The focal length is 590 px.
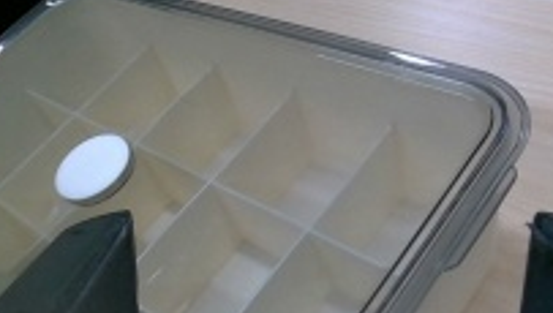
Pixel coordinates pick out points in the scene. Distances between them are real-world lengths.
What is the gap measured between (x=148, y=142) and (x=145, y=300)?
0.087m

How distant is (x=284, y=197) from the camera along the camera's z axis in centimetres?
30.9

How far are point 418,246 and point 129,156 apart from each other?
5.05 inches

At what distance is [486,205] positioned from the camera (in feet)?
0.612

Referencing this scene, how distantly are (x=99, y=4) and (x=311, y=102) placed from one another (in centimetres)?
16.3

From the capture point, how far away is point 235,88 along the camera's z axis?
326mm

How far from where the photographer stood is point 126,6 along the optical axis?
34.9cm

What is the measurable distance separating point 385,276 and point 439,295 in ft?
0.135

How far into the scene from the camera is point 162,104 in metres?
0.374

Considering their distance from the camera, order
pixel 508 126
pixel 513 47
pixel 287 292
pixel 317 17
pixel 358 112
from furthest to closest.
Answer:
1. pixel 317 17
2. pixel 513 47
3. pixel 358 112
4. pixel 287 292
5. pixel 508 126

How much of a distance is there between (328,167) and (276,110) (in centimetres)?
4.7

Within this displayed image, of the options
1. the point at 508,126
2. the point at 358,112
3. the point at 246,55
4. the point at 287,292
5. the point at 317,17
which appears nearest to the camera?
the point at 508,126

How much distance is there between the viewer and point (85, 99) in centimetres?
37.7

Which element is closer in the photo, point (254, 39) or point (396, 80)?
point (396, 80)

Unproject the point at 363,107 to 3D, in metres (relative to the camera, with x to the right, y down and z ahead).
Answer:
(0.038, -0.021, 0.263)

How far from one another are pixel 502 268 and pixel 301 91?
0.122m

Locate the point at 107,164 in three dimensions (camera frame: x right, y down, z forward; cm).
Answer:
(-7.0, 0.4, 24.6)

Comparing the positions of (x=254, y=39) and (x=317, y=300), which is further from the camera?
(x=254, y=39)

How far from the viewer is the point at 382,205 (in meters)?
0.273

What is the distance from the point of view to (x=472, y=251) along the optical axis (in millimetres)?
216

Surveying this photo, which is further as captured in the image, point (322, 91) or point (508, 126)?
point (322, 91)

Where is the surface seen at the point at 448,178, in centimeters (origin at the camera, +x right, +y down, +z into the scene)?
(7.4, 1.0, 25.7)

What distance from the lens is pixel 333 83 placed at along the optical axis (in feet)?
0.874
